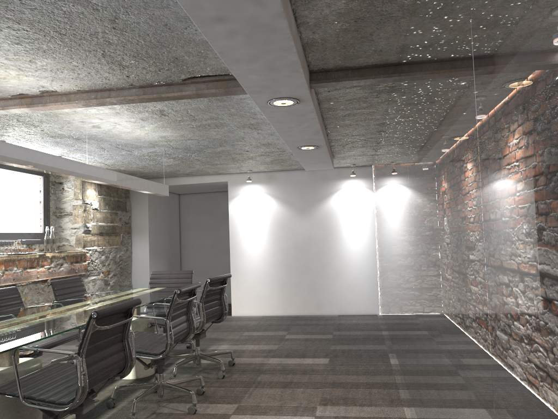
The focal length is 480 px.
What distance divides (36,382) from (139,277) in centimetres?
515

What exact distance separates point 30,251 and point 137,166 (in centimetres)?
164

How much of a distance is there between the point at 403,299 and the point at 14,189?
460cm

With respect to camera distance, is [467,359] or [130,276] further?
[130,276]

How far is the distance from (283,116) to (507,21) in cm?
260

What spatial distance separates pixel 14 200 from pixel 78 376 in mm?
4050

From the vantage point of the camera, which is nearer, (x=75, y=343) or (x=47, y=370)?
(x=47, y=370)

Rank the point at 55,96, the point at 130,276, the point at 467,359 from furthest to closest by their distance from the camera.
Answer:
1. the point at 130,276
2. the point at 55,96
3. the point at 467,359

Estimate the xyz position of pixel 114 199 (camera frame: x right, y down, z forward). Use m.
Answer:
(-2.41, -0.15, 7.08)

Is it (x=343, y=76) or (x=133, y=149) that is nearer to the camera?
(x=343, y=76)

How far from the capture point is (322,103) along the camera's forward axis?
12.0 feet

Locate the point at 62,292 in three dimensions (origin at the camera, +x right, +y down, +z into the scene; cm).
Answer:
(-195, 74, 435)

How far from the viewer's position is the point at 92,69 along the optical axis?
9.09 feet

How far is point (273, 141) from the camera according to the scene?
5.01 metres

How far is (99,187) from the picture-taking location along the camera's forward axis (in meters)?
6.68

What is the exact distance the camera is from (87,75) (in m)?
2.88

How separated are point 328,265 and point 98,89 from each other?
4651mm

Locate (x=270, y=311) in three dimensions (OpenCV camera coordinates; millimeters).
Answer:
(-125, 1515, 7165)

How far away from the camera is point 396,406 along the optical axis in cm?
321

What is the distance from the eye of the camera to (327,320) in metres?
6.59

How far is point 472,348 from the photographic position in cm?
131

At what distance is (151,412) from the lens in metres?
3.27

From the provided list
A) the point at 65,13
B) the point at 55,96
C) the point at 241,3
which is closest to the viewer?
the point at 241,3
